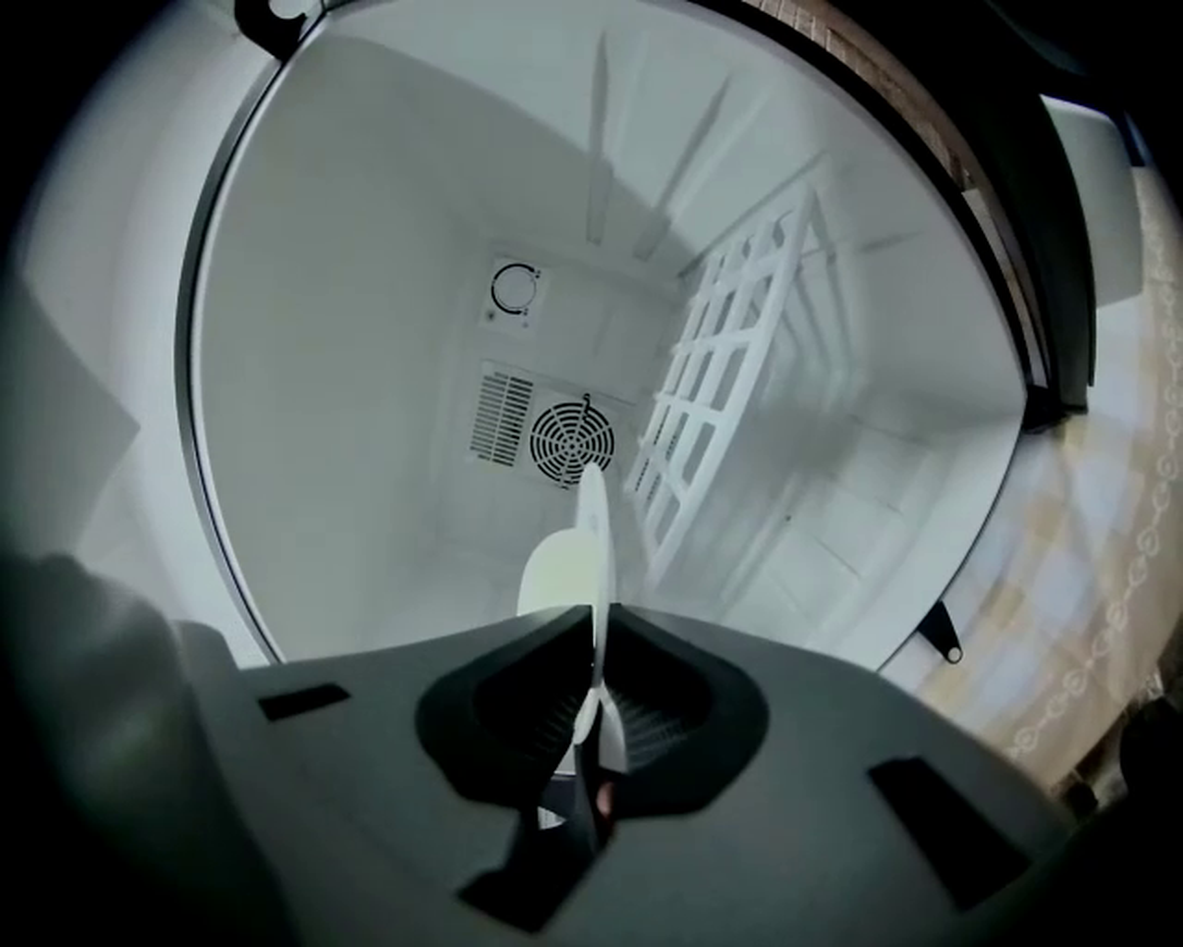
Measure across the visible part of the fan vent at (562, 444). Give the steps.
Physical size ~ 8.2 cm
Edges: (534, 462), (607, 418)
Size in pixels = sqrt((607 - 534)**2 + (462 - 418)**2) = 85 px
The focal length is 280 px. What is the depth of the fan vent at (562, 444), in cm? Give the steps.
Distance from the camera = focal length * physical size / size in pixels = 280 * 8.2 / 85 = 27.0 cm
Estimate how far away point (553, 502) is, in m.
0.288
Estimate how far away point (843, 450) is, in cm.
22.4
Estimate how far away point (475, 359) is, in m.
0.234
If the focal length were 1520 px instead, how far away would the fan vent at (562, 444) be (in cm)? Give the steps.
Distance from the camera = focal length * physical size / size in pixels = 1520 * 8.2 / 85 = 146.6 cm
